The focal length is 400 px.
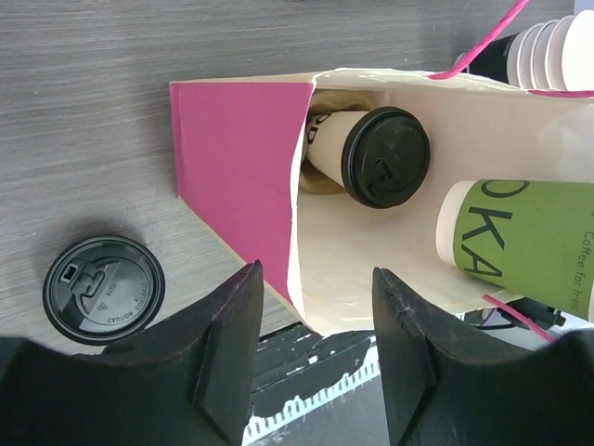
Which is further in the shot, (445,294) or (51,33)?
(51,33)

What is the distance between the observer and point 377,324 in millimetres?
131

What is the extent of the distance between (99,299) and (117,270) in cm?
2.8

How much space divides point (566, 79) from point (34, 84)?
1.651 ft

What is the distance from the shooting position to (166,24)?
0.373m

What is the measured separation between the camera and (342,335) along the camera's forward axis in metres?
0.531

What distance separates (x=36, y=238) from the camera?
0.358m

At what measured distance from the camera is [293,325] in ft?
1.629

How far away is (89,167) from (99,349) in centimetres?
16.9

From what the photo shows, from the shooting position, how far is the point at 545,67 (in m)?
0.410

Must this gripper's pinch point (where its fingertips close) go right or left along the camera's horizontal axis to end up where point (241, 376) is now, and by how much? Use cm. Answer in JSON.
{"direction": "left", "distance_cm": 2.2}

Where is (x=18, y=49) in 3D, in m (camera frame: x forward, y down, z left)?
(0.329, -0.137, 0.220)

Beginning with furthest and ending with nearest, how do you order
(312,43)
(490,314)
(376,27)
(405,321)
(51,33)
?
(490,314)
(376,27)
(312,43)
(51,33)
(405,321)

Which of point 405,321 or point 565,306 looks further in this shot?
point 565,306

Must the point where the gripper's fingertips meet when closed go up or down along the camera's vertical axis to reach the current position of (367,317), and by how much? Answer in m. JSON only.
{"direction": "down", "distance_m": 0.029}

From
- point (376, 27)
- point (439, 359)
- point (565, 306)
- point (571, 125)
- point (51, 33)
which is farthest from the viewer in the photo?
point (376, 27)

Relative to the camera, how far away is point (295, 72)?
43.6 centimetres

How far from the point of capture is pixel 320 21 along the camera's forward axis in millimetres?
439

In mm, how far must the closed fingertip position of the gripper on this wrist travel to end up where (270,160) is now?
55

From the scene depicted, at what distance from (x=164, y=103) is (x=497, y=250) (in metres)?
0.315

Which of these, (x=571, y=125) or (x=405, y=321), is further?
(x=571, y=125)

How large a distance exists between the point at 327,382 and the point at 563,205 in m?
0.406

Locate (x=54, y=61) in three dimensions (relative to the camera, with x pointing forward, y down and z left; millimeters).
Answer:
(341, -132, 199)

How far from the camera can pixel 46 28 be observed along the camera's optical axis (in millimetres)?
335

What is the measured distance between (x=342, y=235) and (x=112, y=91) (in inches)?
9.39

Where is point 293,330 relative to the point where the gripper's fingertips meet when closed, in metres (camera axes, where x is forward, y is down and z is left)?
(0.347, 0.114, 0.011)

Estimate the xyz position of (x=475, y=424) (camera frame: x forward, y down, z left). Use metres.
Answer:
(0.055, 0.028, -0.025)
